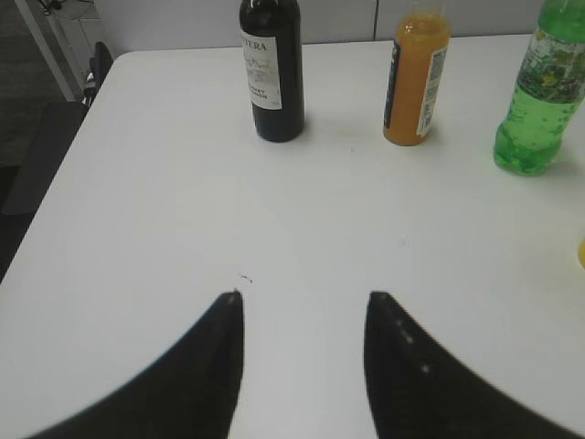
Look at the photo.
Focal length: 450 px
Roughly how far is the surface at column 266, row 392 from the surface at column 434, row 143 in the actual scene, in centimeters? 33.2
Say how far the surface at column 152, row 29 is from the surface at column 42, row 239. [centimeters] 35.6
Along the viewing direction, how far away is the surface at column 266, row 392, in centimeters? 33.7
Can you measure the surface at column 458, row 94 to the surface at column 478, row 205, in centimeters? 19.3
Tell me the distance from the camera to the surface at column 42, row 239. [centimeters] 43.6
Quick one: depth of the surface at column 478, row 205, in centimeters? 45.1
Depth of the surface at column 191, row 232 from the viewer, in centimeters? 44.0
